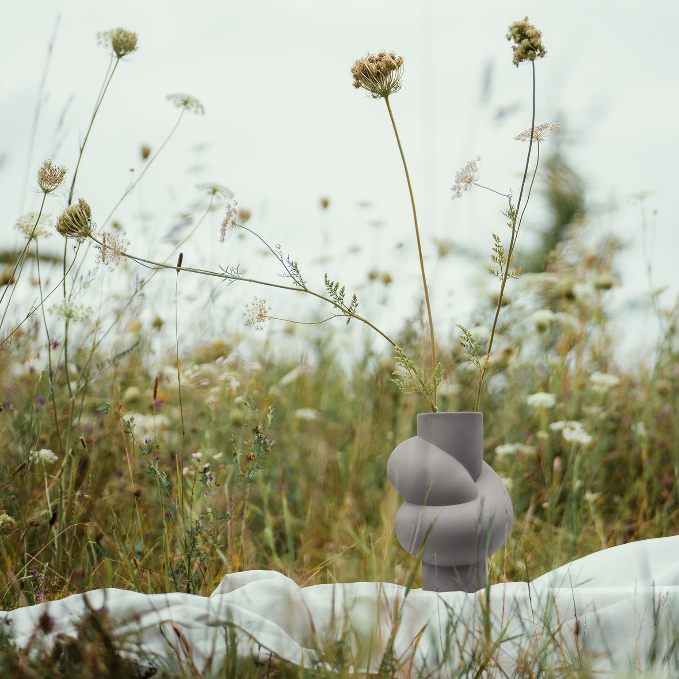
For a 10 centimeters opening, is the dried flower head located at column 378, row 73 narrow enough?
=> Yep.
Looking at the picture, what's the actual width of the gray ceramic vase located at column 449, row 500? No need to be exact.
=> About 12 centimeters.
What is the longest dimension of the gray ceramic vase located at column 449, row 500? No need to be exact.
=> About 20 centimeters.
